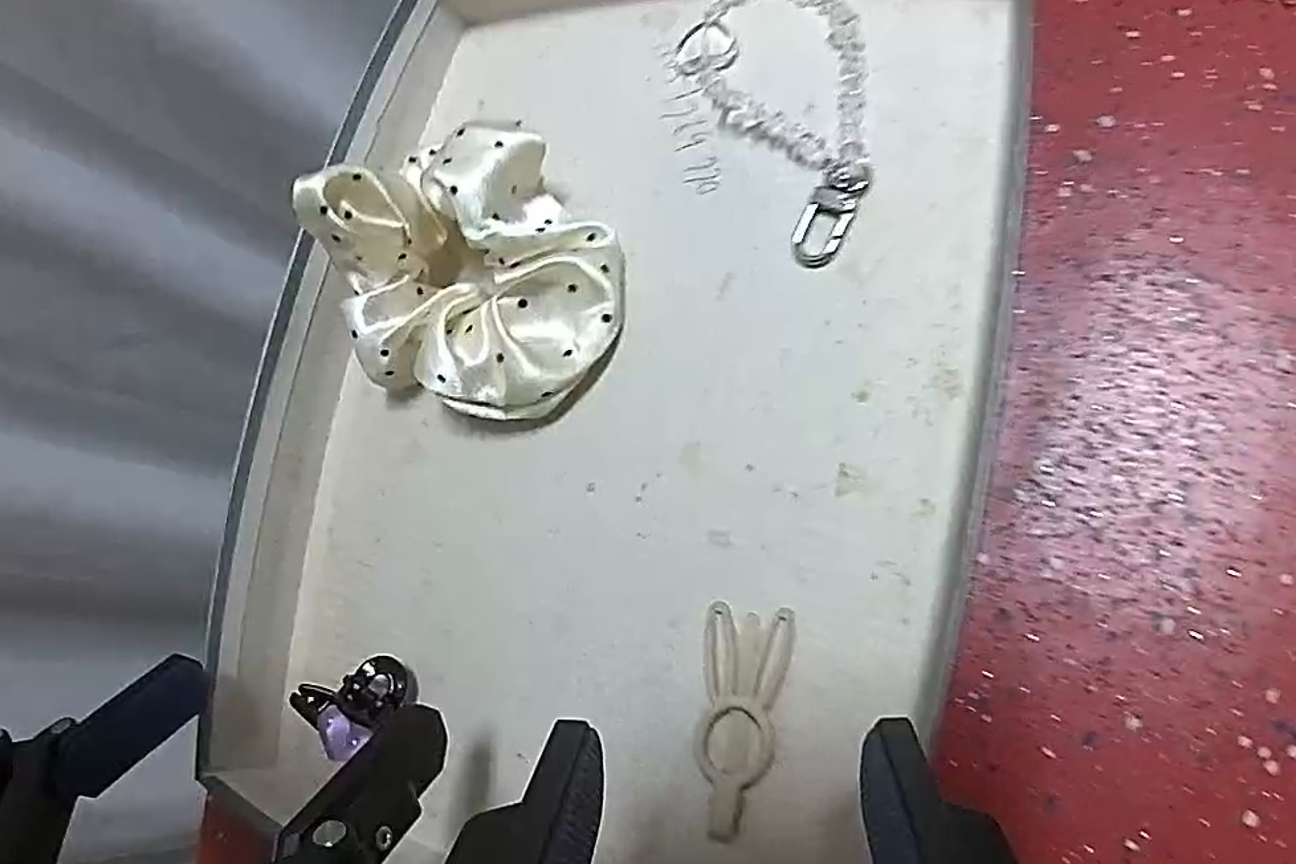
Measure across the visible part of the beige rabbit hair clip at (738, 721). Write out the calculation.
True size ≈ 5.7 cm
Opposite edges: (724, 842), (752, 613)
Apparent size = √((752 − 724)² + (842 − 613)²) = 231 px
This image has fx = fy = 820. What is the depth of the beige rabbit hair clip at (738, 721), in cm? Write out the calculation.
Distance = focal length × true size ÷ apparent size = 820 × 5.7 ÷ 231 = 20.2 cm
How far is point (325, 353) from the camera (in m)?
0.242
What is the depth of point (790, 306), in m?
0.198
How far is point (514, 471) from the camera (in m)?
0.219
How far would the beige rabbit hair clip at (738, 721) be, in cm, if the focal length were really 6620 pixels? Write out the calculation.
Distance = focal length × true size ÷ apparent size = 6620 × 5.7 ÷ 231 = 163.4 cm
